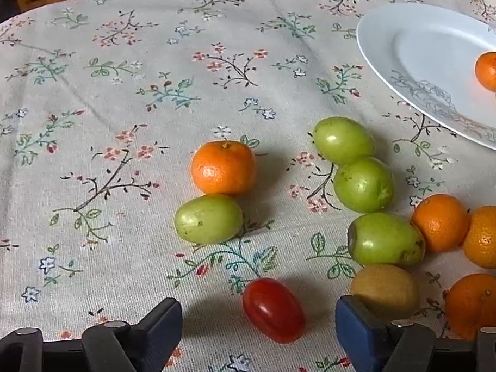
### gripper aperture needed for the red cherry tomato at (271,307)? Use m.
0.020

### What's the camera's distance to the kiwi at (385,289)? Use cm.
16.1

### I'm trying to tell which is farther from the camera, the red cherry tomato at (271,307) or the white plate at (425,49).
white plate

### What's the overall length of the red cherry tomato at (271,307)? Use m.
0.030

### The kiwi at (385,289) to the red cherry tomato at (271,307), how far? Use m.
0.048

